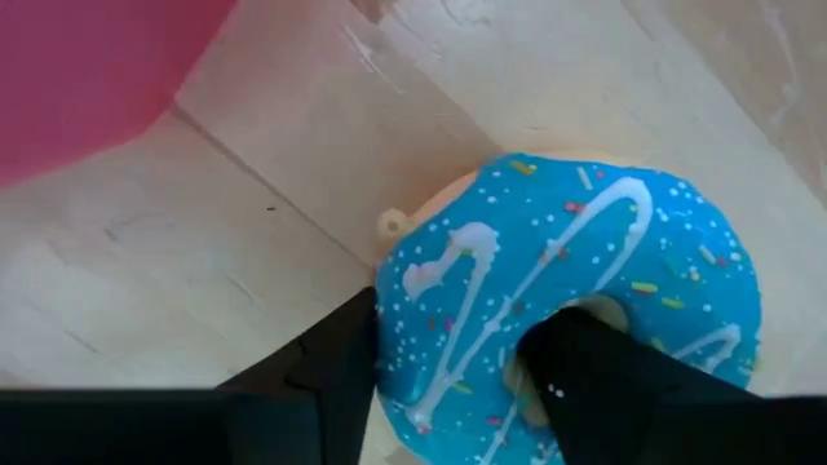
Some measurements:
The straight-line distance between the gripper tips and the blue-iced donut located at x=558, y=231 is 44 millimeters.
